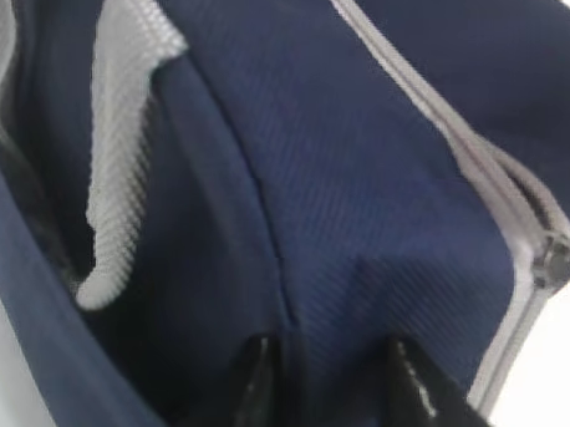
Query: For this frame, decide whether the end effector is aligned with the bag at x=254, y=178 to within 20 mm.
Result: No.
